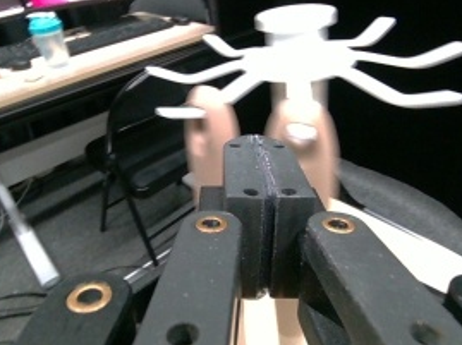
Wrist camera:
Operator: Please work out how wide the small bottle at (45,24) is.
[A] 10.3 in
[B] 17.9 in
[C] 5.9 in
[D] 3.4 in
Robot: [D]
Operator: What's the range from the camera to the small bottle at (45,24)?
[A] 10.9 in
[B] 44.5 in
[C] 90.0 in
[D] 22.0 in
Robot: [B]
